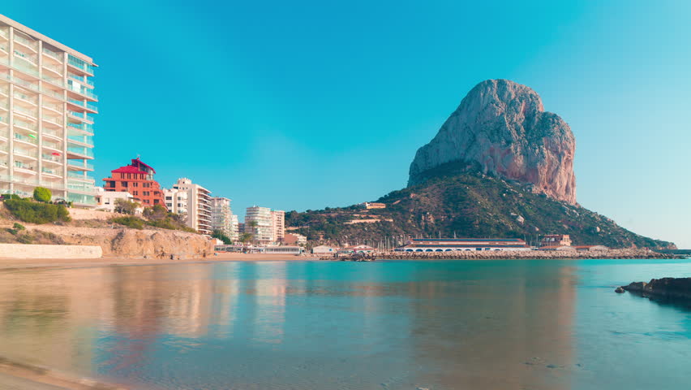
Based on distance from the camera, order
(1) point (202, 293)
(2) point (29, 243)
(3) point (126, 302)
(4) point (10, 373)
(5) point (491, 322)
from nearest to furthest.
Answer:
(4) point (10, 373), (5) point (491, 322), (3) point (126, 302), (1) point (202, 293), (2) point (29, 243)

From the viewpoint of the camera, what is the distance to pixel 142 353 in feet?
40.0

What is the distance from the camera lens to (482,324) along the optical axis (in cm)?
1836

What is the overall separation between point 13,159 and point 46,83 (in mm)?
14298

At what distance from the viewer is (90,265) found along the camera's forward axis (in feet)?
167

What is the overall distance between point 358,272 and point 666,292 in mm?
39856

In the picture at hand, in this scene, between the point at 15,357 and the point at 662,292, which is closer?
the point at 15,357

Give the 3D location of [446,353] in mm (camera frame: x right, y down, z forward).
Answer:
(3020, 4718, 13234)

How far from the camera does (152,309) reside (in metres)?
20.2

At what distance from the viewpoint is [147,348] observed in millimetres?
12773

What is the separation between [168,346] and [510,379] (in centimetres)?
957

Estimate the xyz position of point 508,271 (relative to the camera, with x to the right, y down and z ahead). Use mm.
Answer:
(23314, 10934, 63125)

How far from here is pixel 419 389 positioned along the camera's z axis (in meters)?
9.63

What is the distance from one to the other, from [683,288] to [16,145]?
81.1 meters

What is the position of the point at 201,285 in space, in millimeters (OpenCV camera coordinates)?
(-11072, 6955, 34031)

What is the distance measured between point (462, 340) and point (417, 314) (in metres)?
5.96

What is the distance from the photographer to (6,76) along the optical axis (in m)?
64.1

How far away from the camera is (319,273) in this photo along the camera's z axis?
59.5m

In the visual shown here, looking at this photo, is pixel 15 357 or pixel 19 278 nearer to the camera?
pixel 15 357

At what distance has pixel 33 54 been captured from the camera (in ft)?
230

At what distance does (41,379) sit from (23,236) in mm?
53495

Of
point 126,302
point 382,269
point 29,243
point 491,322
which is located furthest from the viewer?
point 382,269

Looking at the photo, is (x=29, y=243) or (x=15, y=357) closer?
(x=15, y=357)
